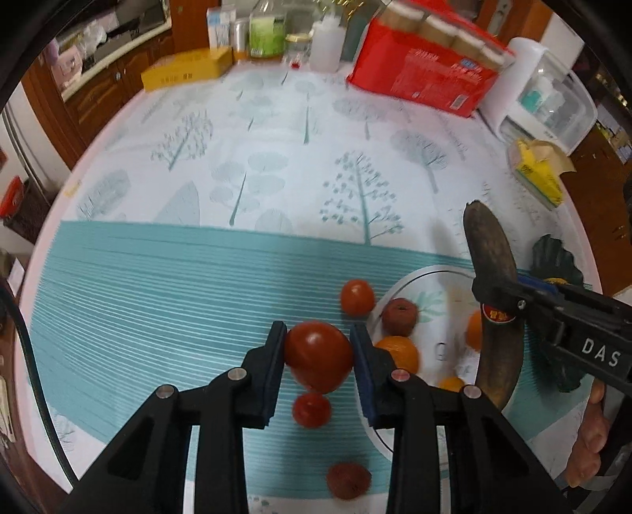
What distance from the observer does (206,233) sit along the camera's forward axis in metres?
0.203

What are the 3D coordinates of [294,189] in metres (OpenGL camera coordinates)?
(-0.020, 0.077, -0.233)

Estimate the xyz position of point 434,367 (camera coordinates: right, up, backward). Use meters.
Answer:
(0.104, -0.086, -0.180)

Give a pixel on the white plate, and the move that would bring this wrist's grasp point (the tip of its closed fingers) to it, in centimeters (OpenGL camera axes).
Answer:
(419, 277), offset (9.8, 2.6, -8.2)

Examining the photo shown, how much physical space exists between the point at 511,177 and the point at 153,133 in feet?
1.971

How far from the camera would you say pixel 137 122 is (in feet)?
0.871

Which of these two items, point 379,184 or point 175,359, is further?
point 379,184

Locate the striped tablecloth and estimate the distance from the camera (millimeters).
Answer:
(178, 297), 179 millimeters

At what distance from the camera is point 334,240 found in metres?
0.215

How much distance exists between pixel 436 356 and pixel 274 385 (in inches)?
6.39

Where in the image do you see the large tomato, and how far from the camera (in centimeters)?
[316, 356], 10.0 centimeters

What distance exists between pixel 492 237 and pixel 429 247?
0.104 meters

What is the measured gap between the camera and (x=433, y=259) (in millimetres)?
221

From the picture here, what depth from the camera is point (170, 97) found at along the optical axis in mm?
296

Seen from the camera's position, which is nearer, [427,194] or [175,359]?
[175,359]

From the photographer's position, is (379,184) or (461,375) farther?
(379,184)

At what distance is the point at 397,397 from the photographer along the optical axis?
2.75 inches

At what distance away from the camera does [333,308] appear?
0.628 ft

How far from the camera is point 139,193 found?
21.3 centimetres

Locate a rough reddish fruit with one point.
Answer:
(348, 480)

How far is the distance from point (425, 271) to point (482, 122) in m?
0.480
